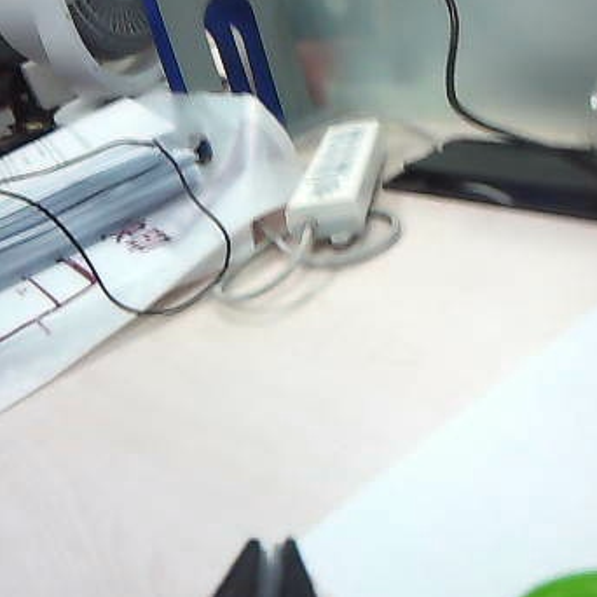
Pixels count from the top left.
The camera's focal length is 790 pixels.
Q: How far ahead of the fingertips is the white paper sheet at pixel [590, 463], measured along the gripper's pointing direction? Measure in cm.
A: 20.1 cm.
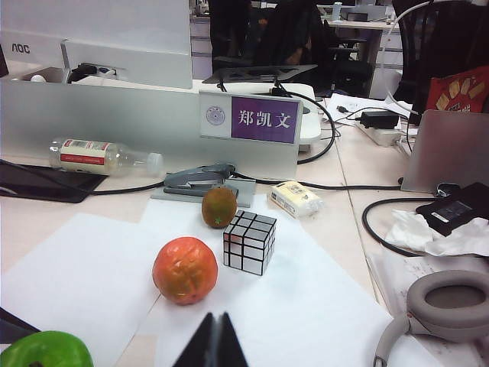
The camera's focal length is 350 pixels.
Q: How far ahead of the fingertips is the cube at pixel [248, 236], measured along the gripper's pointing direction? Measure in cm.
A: 28.1 cm.
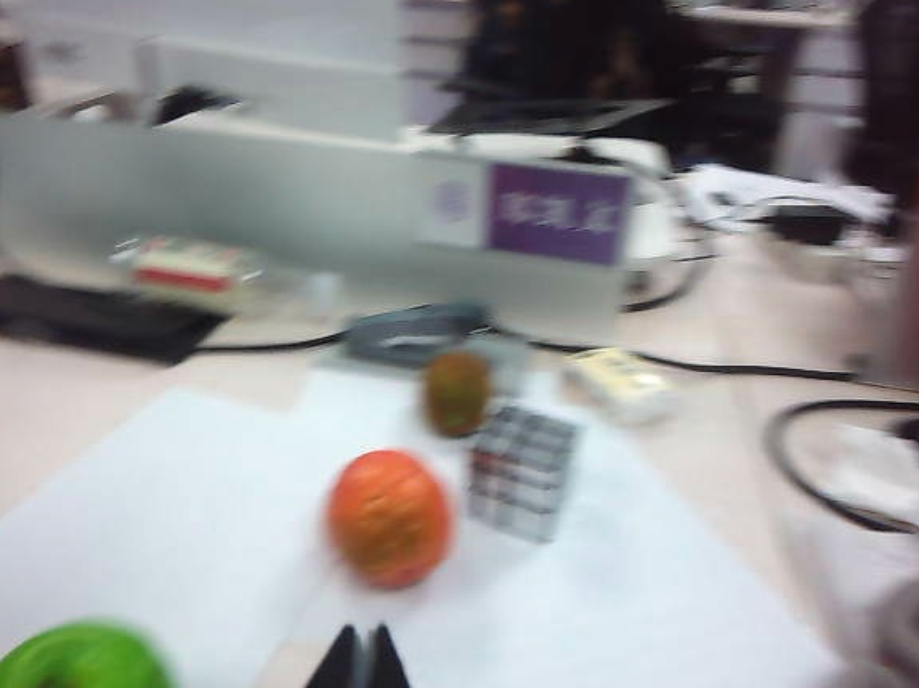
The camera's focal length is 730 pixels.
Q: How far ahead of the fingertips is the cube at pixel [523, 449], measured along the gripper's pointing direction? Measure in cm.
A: 29.1 cm.
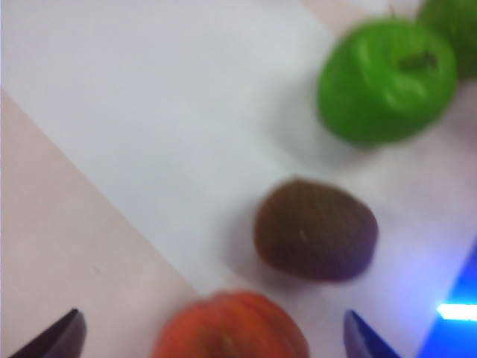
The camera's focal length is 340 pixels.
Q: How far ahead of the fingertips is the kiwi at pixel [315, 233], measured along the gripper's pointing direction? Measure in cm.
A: 7.7 cm.
